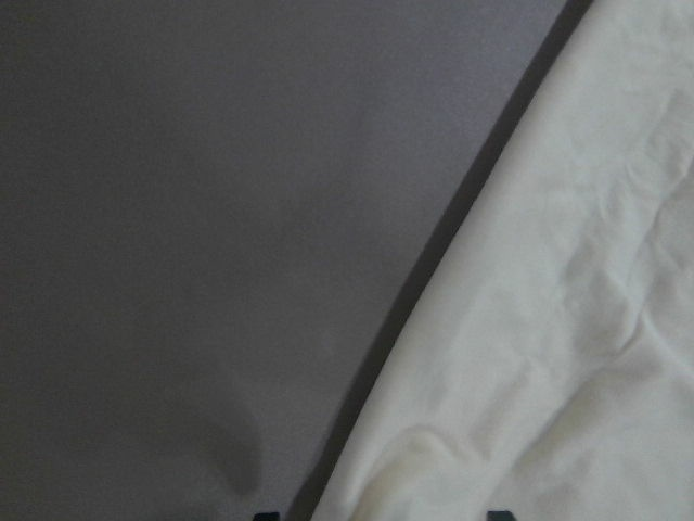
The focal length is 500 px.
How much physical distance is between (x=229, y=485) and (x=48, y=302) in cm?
7.7

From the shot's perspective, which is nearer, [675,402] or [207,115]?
[207,115]

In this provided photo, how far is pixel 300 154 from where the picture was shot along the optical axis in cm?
15.5

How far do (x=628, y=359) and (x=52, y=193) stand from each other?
0.203m

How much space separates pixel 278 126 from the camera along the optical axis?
15.1 cm

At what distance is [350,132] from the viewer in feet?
0.523

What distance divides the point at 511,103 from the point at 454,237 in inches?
2.05

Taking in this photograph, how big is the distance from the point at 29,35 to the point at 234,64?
0.169ft

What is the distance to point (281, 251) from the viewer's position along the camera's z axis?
0.156m

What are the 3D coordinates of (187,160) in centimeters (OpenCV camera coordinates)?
(-4.6, -2.9, 14.4)

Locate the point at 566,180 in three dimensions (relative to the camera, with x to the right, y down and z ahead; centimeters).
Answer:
(8.2, -3.1, 19.0)

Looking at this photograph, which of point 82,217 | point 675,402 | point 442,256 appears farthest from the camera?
point 675,402

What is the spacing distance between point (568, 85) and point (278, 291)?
130 mm

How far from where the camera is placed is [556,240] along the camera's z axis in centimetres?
19.0

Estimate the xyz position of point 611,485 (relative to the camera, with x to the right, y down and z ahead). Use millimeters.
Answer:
(101, 85, 193)

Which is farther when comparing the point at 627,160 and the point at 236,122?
the point at 627,160

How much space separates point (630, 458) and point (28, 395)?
20.9cm

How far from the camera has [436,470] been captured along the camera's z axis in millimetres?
173

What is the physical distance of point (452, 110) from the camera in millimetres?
171

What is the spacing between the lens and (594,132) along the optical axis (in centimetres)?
19.2

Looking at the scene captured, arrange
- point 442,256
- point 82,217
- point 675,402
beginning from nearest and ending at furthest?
point 82,217
point 442,256
point 675,402

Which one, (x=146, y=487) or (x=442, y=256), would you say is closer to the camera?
(x=146, y=487)

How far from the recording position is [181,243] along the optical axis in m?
0.146
